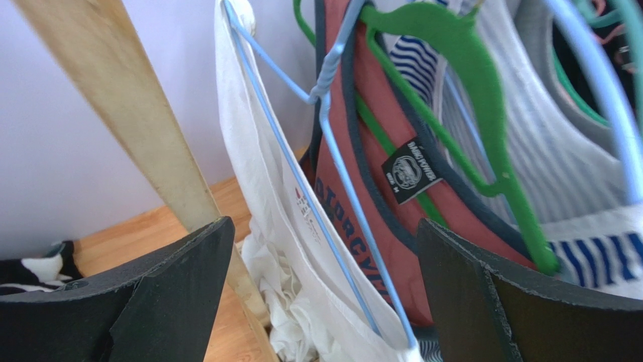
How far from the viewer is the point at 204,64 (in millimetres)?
427

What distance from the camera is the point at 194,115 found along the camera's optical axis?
489 mm

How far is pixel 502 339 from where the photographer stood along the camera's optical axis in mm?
76

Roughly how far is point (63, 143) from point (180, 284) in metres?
0.438

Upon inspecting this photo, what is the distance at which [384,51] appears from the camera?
231 millimetres

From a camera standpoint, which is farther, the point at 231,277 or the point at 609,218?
the point at 231,277

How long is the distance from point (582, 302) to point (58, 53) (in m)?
0.112

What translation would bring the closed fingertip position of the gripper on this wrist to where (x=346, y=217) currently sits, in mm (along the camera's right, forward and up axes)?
(24, 223, -20)

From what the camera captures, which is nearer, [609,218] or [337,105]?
[609,218]

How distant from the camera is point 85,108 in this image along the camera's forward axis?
390 millimetres

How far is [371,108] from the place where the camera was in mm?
269

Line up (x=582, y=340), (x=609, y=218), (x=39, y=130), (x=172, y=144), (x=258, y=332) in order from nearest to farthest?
1. (x=582, y=340)
2. (x=172, y=144)
3. (x=609, y=218)
4. (x=39, y=130)
5. (x=258, y=332)

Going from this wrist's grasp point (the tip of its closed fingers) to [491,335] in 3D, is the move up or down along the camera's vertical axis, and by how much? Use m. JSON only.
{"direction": "down", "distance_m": 0.019}

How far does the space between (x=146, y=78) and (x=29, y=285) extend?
1.823ft

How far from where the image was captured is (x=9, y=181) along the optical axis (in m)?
0.411

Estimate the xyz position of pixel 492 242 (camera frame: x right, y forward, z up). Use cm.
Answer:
(12.0, 23.4, -4.2)

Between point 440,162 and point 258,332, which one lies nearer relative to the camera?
point 440,162

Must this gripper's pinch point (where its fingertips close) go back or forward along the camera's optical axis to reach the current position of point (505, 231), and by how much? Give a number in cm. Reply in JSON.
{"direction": "forward", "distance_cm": 7.2}

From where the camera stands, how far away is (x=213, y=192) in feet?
2.141

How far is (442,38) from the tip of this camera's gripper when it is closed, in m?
0.129

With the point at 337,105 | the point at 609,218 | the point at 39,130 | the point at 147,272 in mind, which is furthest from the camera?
the point at 39,130

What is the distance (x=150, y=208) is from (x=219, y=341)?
0.914 feet

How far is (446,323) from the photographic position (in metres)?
0.110

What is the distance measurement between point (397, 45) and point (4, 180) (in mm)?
499

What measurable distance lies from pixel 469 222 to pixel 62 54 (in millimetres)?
249

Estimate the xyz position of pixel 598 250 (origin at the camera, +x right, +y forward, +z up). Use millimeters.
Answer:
(146, 173, -36)

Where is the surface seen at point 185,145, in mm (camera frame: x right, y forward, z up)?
(-47, 107, 13)
